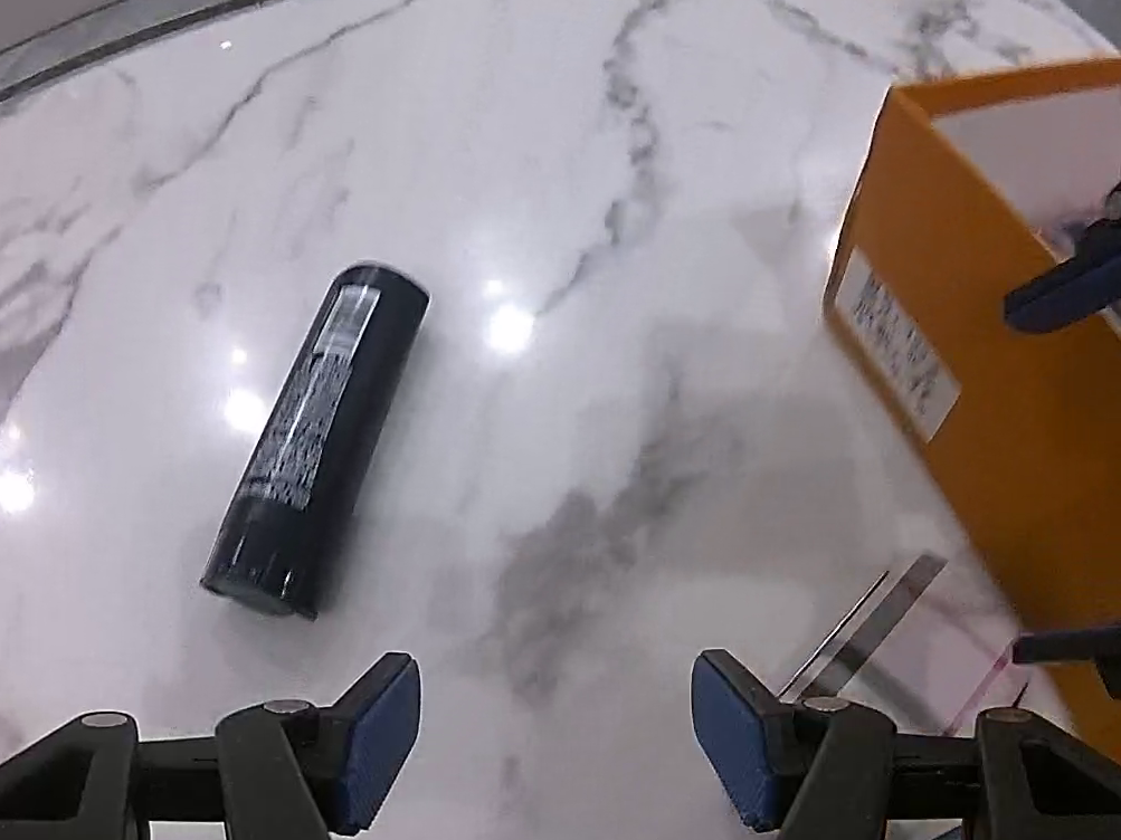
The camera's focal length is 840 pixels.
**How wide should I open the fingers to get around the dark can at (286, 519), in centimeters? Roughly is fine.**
4

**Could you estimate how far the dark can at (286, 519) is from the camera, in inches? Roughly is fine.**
10

